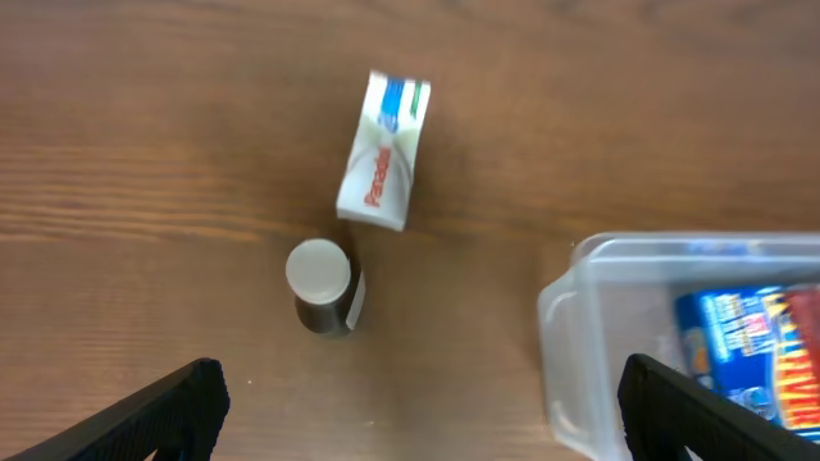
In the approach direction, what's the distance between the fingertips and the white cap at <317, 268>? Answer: 3.9 inches.
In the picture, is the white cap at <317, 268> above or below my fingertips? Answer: Above.
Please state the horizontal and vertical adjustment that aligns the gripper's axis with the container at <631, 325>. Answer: 6.5 inches right; 5.1 inches down.
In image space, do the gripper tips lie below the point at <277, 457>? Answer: No.
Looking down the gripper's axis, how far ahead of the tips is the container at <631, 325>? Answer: 7.1 inches.
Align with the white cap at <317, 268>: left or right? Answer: Left.
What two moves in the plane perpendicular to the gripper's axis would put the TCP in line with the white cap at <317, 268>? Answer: 1.8 inches left; 1.2 inches down.
